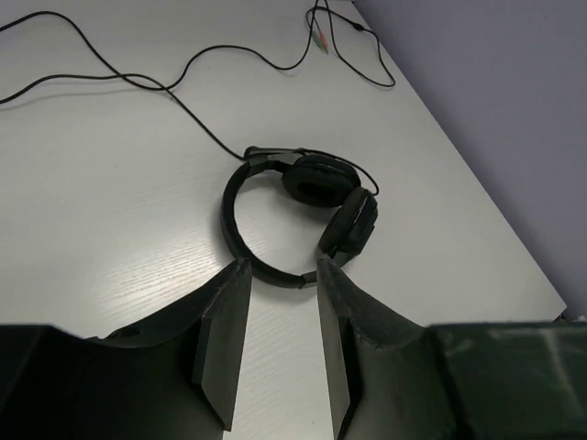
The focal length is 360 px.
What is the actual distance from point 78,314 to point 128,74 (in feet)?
0.978

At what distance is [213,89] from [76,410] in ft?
1.658

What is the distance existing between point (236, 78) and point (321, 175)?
21.7 centimetres

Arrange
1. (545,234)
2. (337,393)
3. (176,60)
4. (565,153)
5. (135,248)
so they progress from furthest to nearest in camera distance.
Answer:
(545,234), (565,153), (176,60), (135,248), (337,393)

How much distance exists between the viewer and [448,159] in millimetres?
617

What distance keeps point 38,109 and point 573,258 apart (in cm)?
75.7

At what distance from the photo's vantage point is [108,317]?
0.322 meters

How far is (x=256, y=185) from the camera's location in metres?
0.444

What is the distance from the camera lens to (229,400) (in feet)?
0.360

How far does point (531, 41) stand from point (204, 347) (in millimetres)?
645

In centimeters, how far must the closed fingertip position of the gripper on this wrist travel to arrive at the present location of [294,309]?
25.4

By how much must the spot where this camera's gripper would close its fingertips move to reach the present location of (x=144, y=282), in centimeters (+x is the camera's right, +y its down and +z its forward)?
(-14.1, 4.0, 19.7)

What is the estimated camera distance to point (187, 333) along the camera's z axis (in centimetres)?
7.2

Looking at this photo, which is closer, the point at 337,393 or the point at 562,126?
the point at 337,393

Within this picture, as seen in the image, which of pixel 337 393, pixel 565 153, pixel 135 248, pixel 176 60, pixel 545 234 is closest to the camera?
pixel 337 393

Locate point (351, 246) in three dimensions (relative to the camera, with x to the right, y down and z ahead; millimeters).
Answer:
(60, 23, 388)

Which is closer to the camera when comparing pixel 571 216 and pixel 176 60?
pixel 176 60

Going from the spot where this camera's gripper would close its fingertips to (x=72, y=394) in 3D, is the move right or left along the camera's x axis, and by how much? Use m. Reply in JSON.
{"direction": "left", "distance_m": 0.016}

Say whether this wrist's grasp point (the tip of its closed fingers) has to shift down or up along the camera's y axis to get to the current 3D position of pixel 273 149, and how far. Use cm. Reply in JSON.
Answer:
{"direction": "up", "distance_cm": 10.8}

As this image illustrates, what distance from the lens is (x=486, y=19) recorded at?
557 mm

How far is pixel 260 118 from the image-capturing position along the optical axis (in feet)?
1.629

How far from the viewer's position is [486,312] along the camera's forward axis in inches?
19.53

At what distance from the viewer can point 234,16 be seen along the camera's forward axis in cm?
57.3

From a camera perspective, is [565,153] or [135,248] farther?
[565,153]

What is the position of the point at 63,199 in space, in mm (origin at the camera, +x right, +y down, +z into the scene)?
(-230, -26, 352)

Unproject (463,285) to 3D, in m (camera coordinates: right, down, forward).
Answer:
(0.236, 0.085, 0.502)

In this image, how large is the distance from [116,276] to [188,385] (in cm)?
31.7
